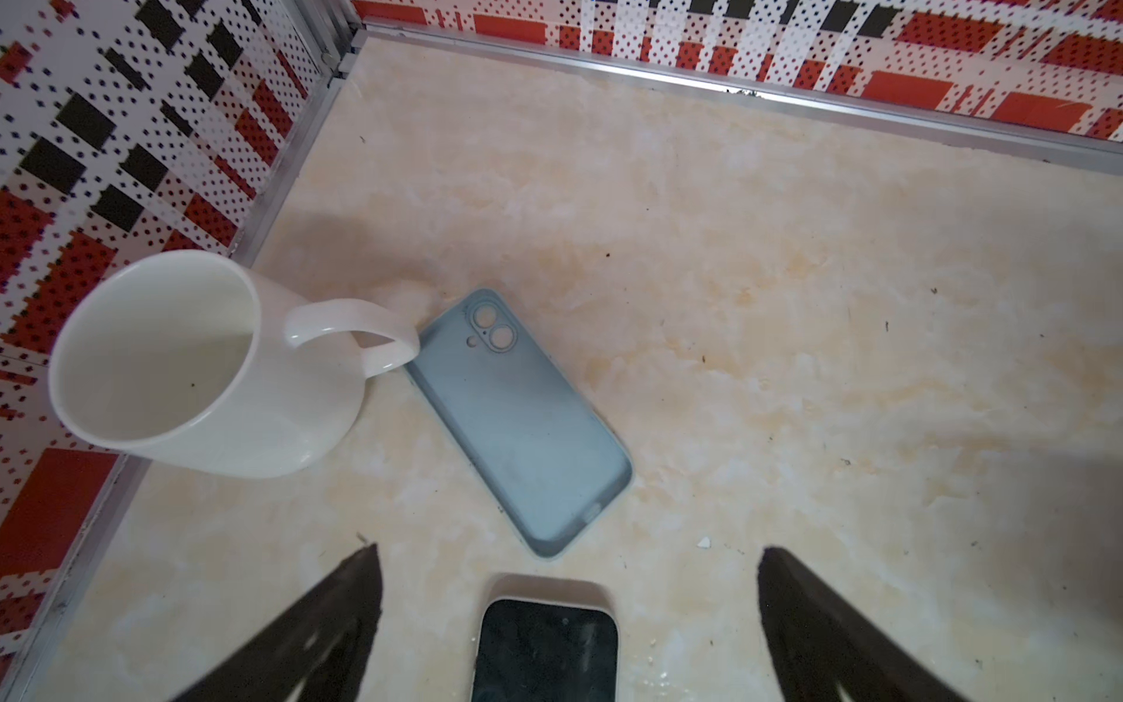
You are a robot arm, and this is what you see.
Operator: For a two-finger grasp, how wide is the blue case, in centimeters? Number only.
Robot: 7.3
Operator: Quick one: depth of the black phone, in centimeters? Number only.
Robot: 20.0
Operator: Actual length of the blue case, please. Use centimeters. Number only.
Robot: 15.1
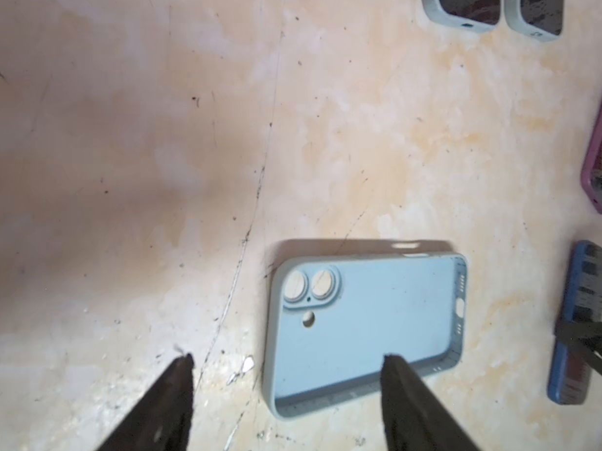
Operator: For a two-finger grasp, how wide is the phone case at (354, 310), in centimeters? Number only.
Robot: 7.7
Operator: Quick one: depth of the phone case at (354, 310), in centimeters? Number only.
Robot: 19.0
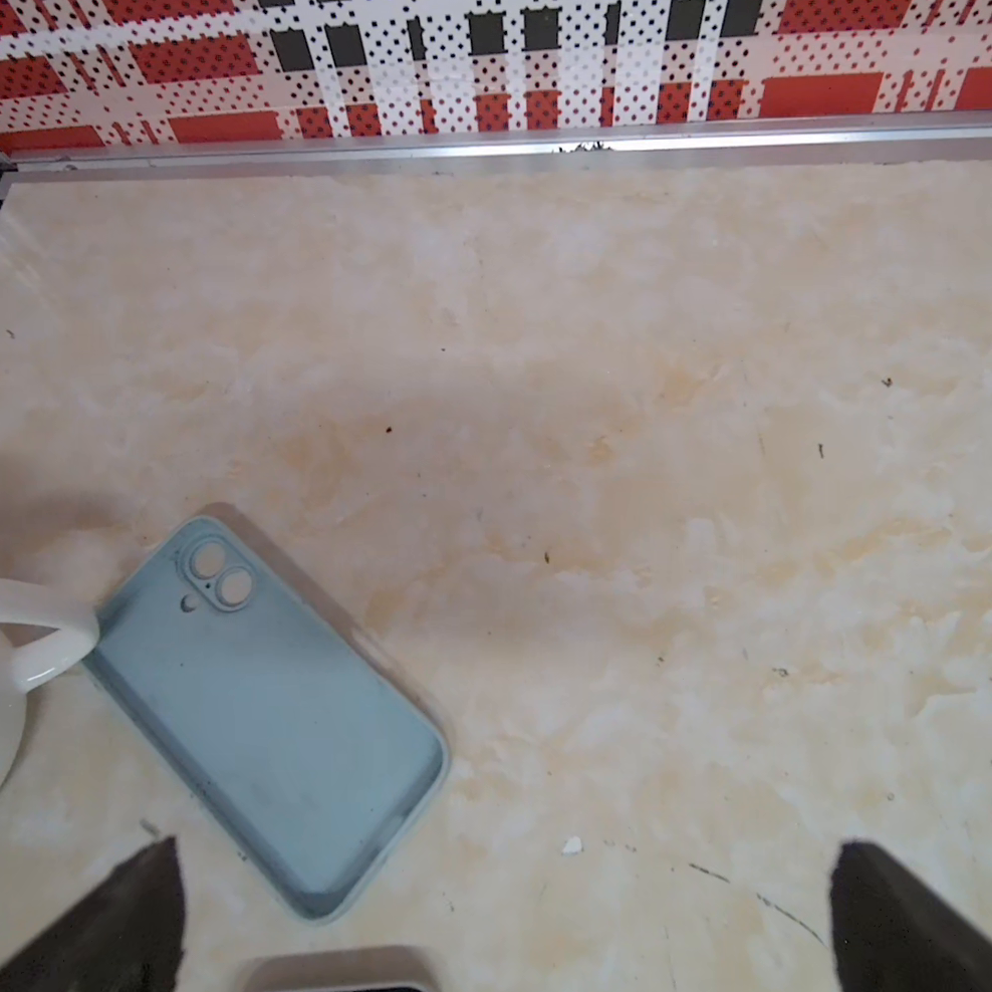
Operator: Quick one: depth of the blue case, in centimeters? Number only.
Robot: 25.9
